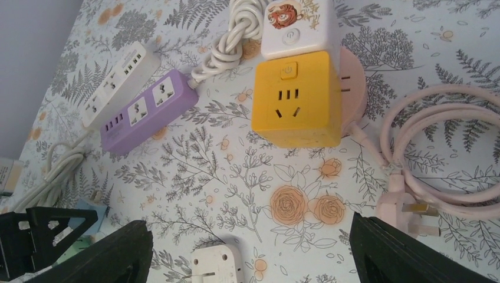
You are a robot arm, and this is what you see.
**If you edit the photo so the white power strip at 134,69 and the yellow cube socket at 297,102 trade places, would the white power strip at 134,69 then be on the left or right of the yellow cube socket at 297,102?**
Right.

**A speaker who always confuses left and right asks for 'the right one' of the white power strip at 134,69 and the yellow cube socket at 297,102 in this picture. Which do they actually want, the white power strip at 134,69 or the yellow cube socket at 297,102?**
The white power strip.

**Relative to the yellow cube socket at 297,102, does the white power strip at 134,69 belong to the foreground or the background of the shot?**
The background.

